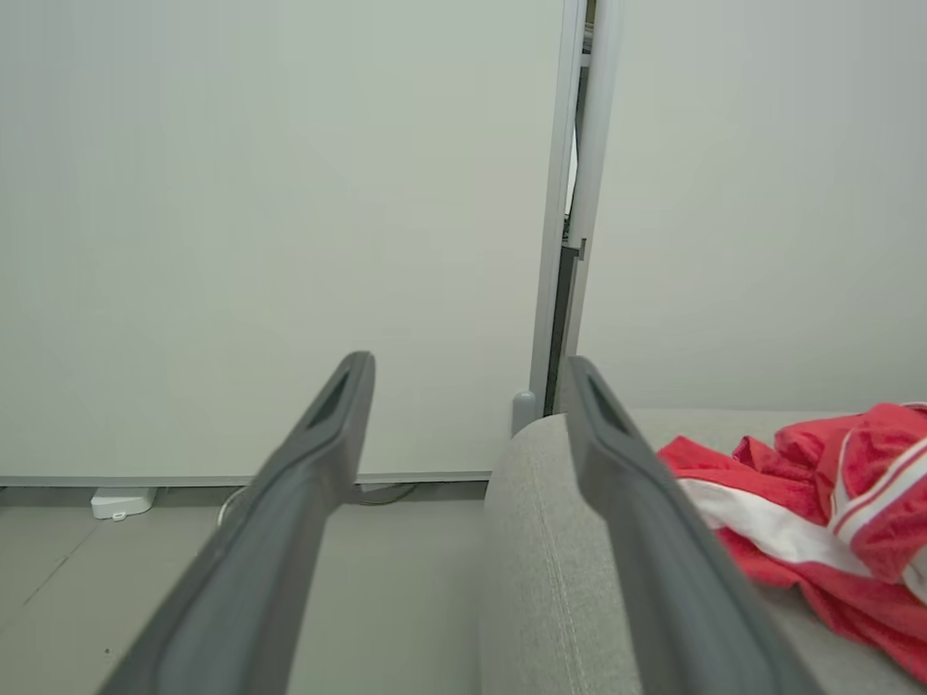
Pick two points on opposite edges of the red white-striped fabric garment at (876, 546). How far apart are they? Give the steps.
True size ≈ 13.0 cm
Edge pixels: (876, 406), (876, 645)
Size in pixels = 645 - 406 = 239 px
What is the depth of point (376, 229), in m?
0.685
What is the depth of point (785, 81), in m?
0.645
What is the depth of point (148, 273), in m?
0.680
